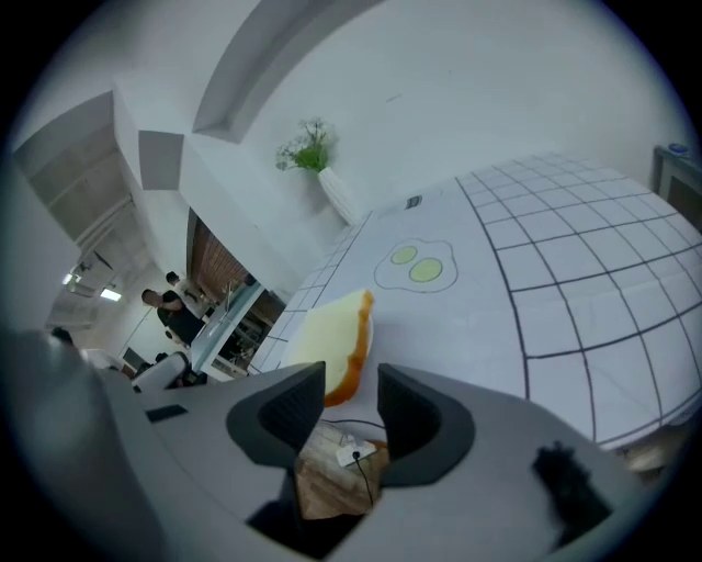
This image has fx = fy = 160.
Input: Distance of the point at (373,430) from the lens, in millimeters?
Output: 116 mm
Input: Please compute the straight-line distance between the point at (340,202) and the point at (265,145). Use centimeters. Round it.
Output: 42 cm
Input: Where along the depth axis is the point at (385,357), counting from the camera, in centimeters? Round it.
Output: 17 cm
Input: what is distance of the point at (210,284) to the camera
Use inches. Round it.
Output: 83 in
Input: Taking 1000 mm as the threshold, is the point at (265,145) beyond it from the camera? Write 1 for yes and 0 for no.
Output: 0
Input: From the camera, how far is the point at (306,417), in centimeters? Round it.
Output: 8 cm
